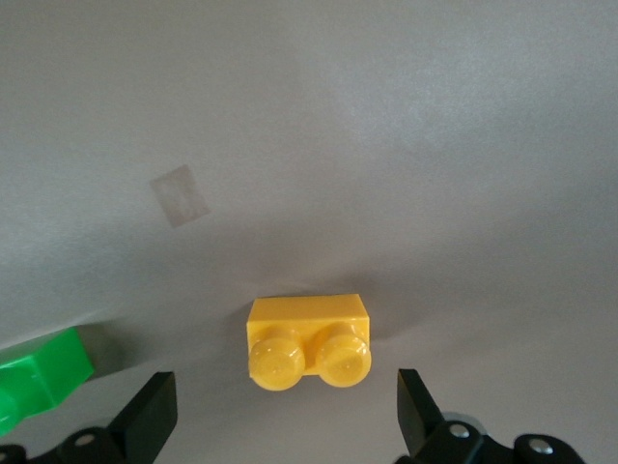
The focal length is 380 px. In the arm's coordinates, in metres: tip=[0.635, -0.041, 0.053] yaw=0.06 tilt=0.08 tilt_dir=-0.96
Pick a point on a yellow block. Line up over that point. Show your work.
Yellow block: at (309, 340)
Going straight down, the gripper lands at: (288, 368)
Error right in the picture ~ 0.010 m
Error up in the picture ~ 0.005 m
Picture right, in the arm's axes = (cos(yaw), sin(yaw)) = (cos(0.06), sin(0.06)) = (0.998, 0.060)
Picture up, in the arm's axes = (-sin(yaw), cos(yaw)) = (-0.060, 0.998)
Move = error right * picture right + error up * picture up = 0.010 * (0.998, 0.060) + 0.005 * (-0.060, 0.998) = (0.010, 0.006) m
New position = tip + move = (0.635, -0.041) + (0.010, 0.006) = (0.645, -0.035) m
Distance to move = sqrt(0.010**2 + 0.006**2) = 0.012 m
Already lined up (within 0.02 m)? 0.012 < 0.02, so yes
